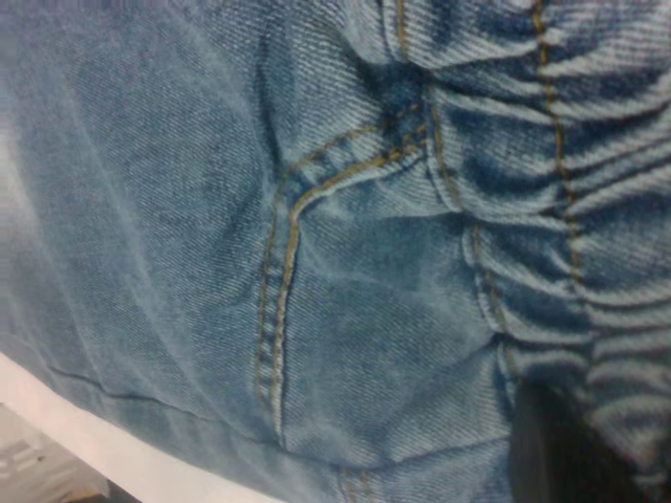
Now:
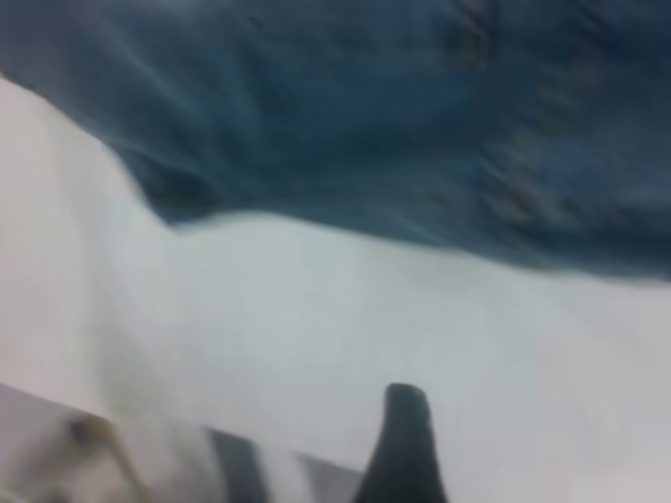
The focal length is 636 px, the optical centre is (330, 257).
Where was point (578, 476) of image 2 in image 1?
out of view
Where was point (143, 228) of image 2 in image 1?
out of view
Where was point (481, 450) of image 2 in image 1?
out of view
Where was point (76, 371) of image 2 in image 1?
out of view
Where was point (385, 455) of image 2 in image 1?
on the gripper
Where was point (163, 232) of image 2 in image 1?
out of view
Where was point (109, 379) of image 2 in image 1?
out of view
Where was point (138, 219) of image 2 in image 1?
out of view
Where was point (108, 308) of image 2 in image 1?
out of view
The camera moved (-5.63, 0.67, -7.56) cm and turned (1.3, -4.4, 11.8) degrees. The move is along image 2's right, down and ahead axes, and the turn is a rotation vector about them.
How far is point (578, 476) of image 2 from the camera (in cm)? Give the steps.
In image 1: out of view, so can't triangulate
Estimated depth ≈ 27.5 cm
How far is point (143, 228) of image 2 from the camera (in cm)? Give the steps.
In image 1: out of view, so can't triangulate
Estimated depth ≈ 43.9 cm
